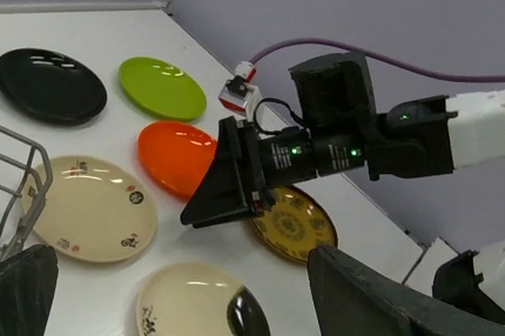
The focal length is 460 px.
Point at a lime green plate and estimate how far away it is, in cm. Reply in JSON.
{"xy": [157, 86], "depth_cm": 74.3}
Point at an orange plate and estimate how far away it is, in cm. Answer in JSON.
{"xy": [176, 152], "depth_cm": 65.1}
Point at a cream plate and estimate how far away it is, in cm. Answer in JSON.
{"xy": [202, 324], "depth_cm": 48.3}
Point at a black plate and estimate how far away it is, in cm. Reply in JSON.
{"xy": [53, 87], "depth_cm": 62.3}
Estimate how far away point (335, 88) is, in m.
0.435
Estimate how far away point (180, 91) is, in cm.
76.1
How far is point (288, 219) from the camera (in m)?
0.664
